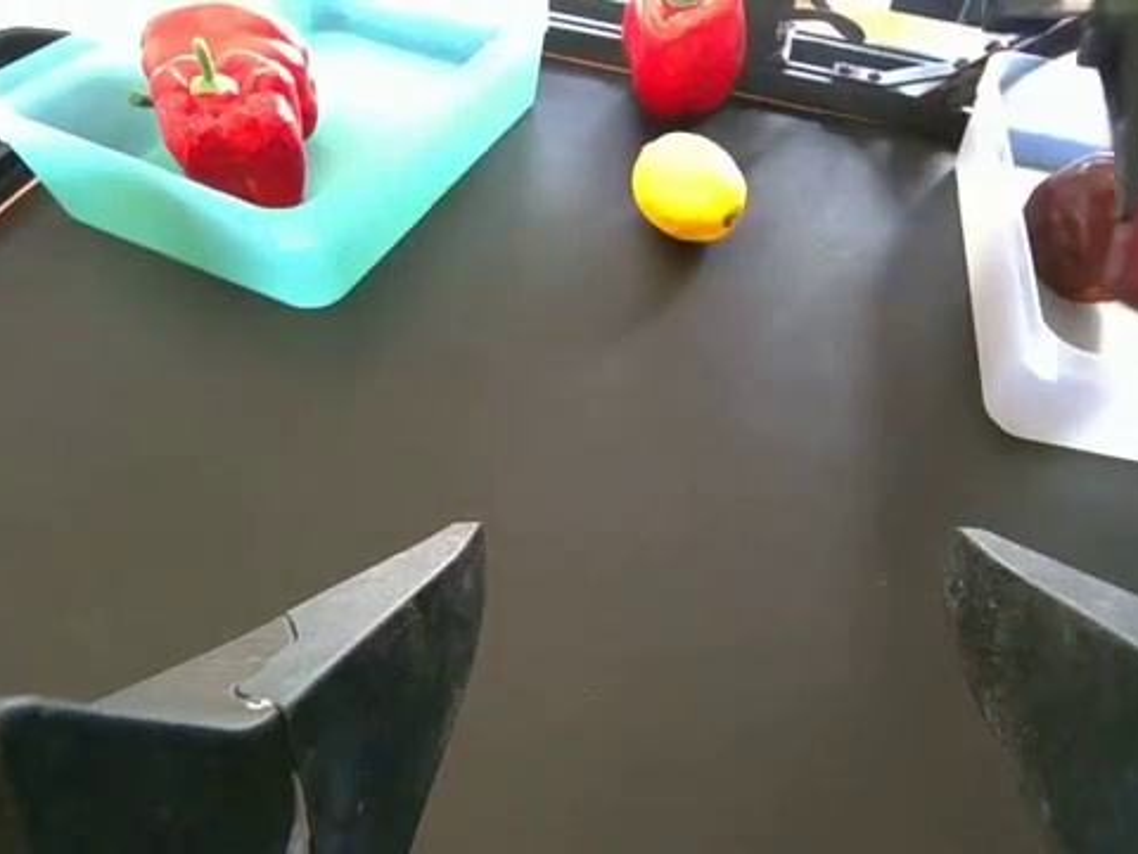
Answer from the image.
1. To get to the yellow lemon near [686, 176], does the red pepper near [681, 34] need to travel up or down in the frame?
Down
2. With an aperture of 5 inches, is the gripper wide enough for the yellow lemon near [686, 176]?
Yes
